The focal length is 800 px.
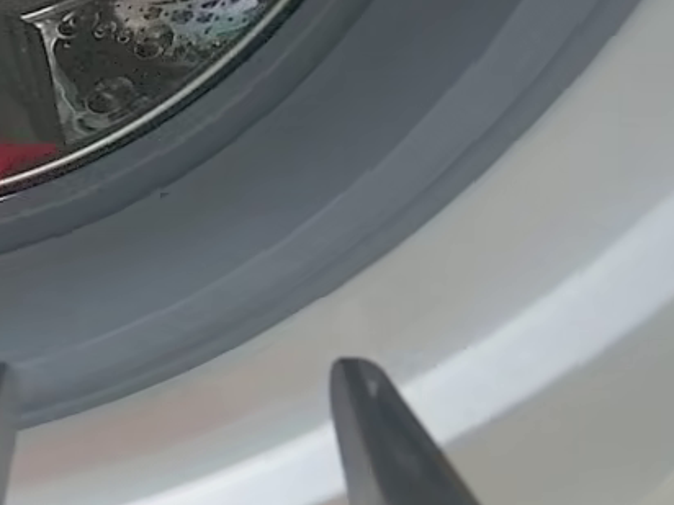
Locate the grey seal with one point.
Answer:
(260, 208)

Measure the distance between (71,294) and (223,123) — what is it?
0.06m

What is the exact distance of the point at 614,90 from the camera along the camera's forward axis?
0.591 feet

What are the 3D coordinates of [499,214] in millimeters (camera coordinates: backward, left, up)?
(-202, -37, 9)

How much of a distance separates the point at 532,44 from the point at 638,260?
86 mm

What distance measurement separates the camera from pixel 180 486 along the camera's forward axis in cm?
24.9

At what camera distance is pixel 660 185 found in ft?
0.69

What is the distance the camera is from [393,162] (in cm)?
17.7

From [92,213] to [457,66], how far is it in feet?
0.34

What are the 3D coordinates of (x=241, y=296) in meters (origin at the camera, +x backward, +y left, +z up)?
(-0.191, 0.023, -0.011)

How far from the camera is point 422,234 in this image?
199 millimetres

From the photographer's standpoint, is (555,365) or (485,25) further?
(555,365)

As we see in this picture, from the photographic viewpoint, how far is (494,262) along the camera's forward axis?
0.22 m

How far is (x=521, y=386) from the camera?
0.799 ft

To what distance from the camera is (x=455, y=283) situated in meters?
0.22

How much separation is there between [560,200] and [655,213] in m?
0.03
